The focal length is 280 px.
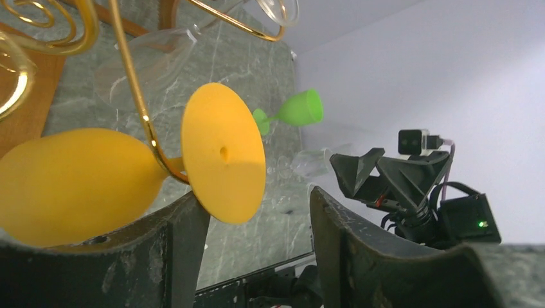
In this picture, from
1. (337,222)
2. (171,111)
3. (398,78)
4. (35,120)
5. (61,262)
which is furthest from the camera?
(398,78)

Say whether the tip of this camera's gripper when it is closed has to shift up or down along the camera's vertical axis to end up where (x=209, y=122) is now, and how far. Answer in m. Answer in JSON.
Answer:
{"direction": "up", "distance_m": 0.034}

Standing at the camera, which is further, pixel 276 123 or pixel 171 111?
pixel 276 123

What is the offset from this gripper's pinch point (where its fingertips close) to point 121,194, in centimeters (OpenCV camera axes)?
(-8.8, 0.7, 2.4)

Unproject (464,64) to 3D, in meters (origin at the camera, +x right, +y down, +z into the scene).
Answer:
(0.512, -0.243, 0.729)

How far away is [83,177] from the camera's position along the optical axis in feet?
0.545

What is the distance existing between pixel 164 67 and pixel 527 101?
0.807 metres

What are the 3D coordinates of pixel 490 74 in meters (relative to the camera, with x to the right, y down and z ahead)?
(0.553, -0.206, 0.694)

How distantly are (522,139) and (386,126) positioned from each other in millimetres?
309

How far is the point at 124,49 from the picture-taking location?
11.9 cm

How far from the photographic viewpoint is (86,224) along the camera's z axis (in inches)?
6.79

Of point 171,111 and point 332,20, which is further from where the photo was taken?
point 332,20

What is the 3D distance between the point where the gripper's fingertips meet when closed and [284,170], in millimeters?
659

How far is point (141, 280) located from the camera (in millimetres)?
68

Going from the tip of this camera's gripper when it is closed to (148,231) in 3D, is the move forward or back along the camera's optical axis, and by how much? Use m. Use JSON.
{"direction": "back", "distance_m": 0.067}

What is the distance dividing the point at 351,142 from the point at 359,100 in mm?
138

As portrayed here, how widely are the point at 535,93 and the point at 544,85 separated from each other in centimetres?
2.4

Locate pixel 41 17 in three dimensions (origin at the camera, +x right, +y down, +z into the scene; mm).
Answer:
(-312, -188, 371)

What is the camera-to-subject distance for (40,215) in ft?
0.538

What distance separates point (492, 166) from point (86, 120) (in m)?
0.853

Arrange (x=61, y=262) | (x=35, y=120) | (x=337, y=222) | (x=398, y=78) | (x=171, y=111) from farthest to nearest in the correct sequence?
(x=398, y=78)
(x=171, y=111)
(x=35, y=120)
(x=337, y=222)
(x=61, y=262)

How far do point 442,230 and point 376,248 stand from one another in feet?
1.367

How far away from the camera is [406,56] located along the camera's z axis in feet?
2.680

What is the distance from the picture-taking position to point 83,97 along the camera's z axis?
0.396 meters

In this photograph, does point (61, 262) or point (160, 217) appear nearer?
point (61, 262)

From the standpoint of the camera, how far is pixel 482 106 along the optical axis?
0.695m

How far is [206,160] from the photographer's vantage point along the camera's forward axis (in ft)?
0.427
